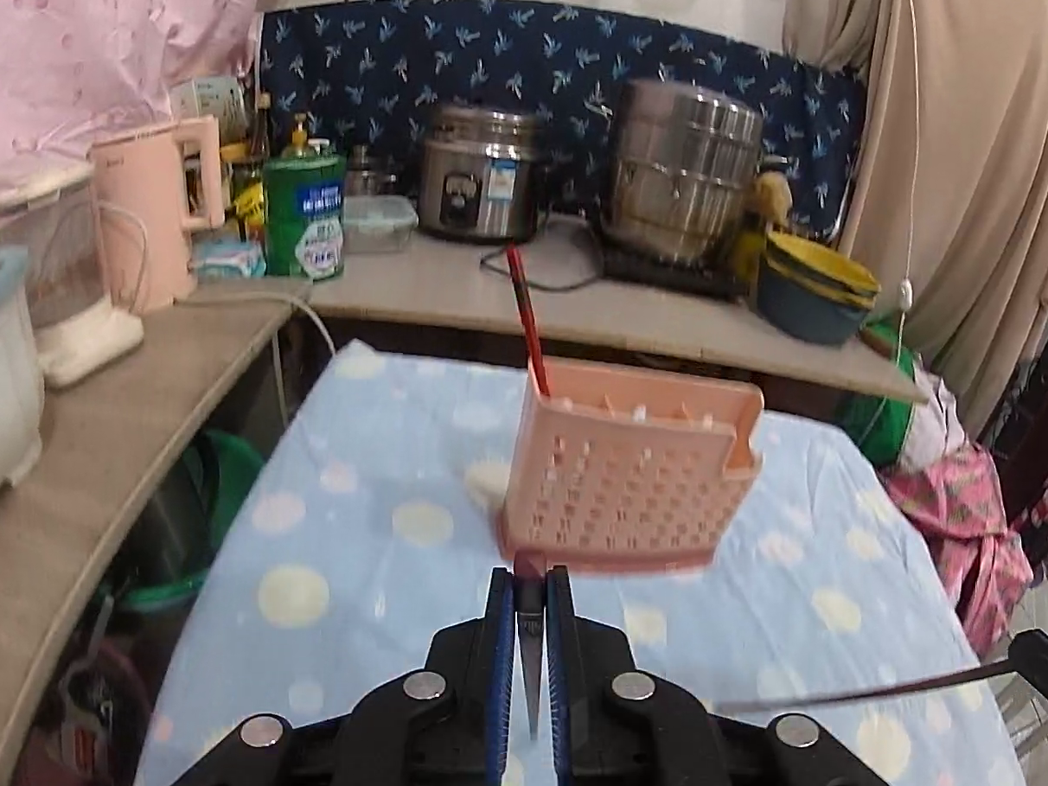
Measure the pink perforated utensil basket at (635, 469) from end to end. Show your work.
Real size ≈ 15.8 cm
Endpoints: (618, 572), (648, 370)
Size in pixels = √((648 - 618)² + (572 - 370)²) = 204 px
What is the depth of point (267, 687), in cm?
28.2
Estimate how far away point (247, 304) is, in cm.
59.4
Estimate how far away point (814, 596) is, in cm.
41.2
